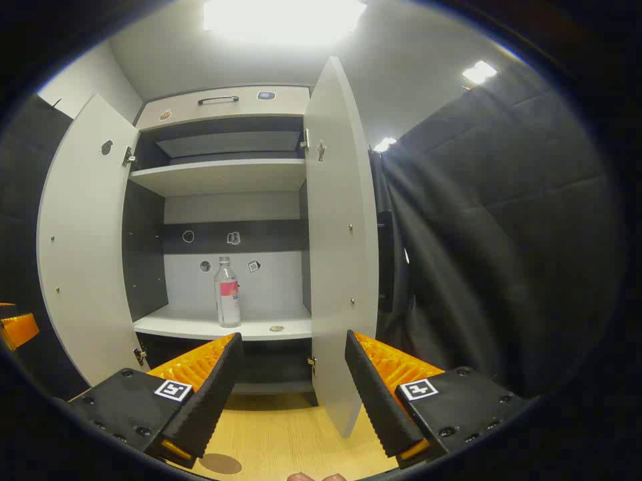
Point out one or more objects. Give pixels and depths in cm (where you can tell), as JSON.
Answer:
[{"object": "bench", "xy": [279, 434]}, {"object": "bottle", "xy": [227, 292], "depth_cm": 44.7}, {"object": "coaster", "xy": [219, 462]}]

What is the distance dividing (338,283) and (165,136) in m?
0.68

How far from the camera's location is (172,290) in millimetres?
624

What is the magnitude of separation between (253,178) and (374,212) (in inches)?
17.75

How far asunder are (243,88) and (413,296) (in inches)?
52.01

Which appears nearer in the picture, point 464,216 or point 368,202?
point 368,202

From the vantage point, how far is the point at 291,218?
29.60 inches

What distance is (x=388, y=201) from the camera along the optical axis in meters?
1.26

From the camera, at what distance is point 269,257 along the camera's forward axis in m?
0.72

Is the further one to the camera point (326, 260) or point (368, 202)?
point (326, 260)

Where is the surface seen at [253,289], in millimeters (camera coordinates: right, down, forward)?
(-234, 195, 700)

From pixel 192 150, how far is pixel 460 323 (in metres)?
1.37

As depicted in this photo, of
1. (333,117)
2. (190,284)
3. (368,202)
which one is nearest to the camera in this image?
(368,202)

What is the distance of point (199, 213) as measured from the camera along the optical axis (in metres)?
0.67

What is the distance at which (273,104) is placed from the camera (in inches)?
18.61

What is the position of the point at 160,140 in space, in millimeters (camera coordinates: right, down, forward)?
(-497, -375, 470)

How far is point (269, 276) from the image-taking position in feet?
2.36

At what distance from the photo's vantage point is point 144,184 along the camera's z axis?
449 millimetres
